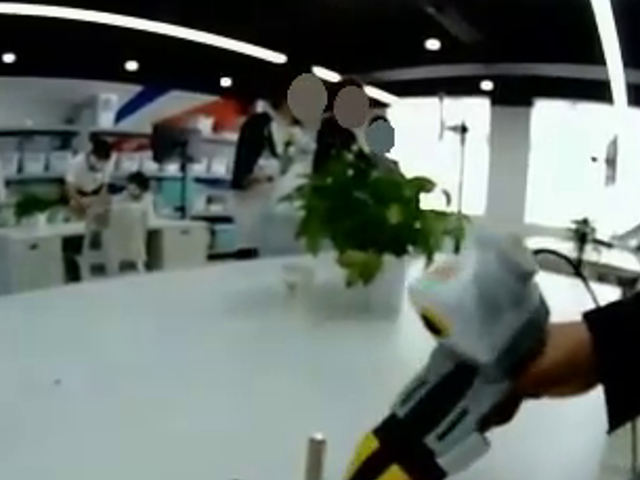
Using depth, how far is the spot at pixel [34, 298] from the spot at pixel [116, 233]? I need it in meters. Leave out the unit.
=> 2.00
What's the depth to the spot at pixel [160, 145]? I need it in meters. Leave out the unit.
=> 4.25
Looking at this photo, is the spot at pixel [116, 233] or the spot at pixel [555, 89] farther from where the picture was taken?
=> spot at pixel [555, 89]
Which lies at the greater depth: the spot at pixel [481, 183] or the spot at pixel [38, 294]?
=> spot at pixel [481, 183]
What distance separates the spot at pixel [382, 80] from the camera? I need it in meters. Leave out the unit.
=> 5.53
